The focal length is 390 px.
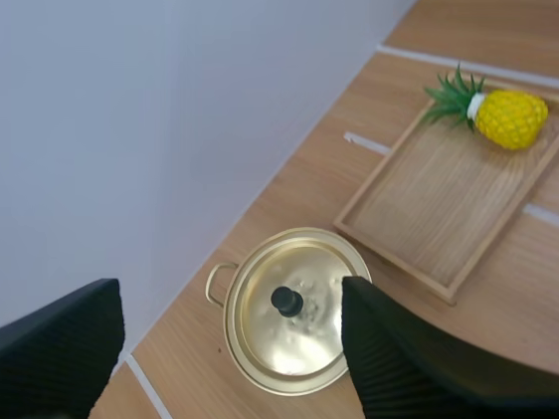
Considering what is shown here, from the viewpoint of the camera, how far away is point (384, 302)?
0.096 meters

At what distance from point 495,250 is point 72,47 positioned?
1.507 ft

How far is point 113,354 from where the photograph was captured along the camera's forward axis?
0.365 ft

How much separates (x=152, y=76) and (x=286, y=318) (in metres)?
0.288

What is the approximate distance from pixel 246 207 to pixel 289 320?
23.7 centimetres

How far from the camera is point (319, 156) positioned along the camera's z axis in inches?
22.65

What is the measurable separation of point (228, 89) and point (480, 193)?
319mm

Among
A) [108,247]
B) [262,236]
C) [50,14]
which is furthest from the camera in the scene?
[262,236]

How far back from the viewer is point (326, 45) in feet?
1.802

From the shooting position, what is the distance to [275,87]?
0.520 metres

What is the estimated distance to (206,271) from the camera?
57.1 cm

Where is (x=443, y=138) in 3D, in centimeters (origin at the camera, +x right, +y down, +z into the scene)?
(20.6, -8.9, 48.7)

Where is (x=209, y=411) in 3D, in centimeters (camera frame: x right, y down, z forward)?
(-8.5, 24.3, 46.7)

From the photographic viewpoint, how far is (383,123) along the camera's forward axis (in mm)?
551

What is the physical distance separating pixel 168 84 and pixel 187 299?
1.000 feet

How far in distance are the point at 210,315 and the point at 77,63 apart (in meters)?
0.348

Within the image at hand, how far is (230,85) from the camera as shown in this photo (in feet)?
1.541

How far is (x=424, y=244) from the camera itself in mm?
437

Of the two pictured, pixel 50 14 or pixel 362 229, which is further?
pixel 362 229

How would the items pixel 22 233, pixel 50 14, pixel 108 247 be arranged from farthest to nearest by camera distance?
pixel 108 247, pixel 22 233, pixel 50 14

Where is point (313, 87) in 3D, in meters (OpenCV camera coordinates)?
(0.051, -0.182, 0.570)

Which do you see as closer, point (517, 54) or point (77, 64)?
point (77, 64)

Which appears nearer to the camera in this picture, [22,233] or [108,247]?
[22,233]
